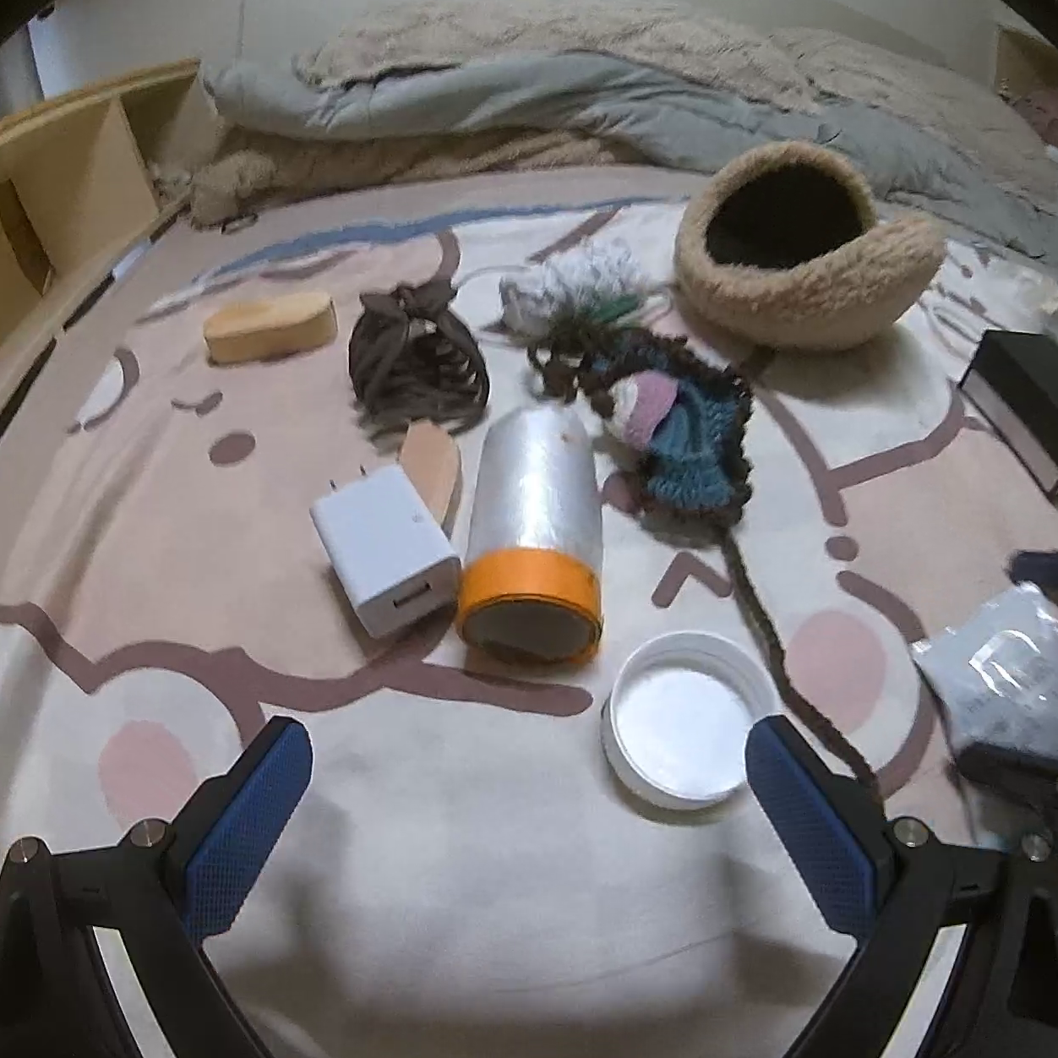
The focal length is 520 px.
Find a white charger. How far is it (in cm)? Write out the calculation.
Pixel: (386, 548)
Edges: (336, 576), (439, 524)
Apparent span = sqrt((439 - 336)^2 + (576 - 524)^2) = 115 px
True span: about 3.4 cm
Distance = focal length * true span / apparent span = 520 * 3.4 / 115 = 15.4 cm
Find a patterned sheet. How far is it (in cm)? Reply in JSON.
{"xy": [445, 840], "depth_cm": 12.8}
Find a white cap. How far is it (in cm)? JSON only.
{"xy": [686, 726], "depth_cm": 14.2}
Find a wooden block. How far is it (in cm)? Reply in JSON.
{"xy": [272, 327], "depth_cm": 24.6}
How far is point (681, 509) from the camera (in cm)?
17.5
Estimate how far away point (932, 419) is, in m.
0.202
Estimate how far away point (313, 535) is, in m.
0.188
